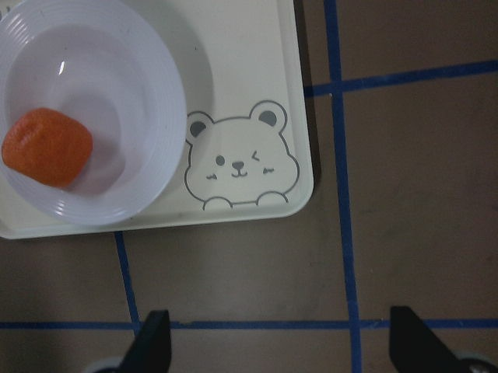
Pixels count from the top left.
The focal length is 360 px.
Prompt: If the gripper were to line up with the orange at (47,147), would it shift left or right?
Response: Left.

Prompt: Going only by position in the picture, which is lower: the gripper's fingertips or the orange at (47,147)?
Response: The gripper's fingertips.

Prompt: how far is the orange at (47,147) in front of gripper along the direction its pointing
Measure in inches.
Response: Around 6.3 in.

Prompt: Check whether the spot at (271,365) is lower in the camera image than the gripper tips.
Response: Yes.

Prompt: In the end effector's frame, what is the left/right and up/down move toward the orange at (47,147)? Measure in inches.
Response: Left: 7.4 in, up: 3.1 in.

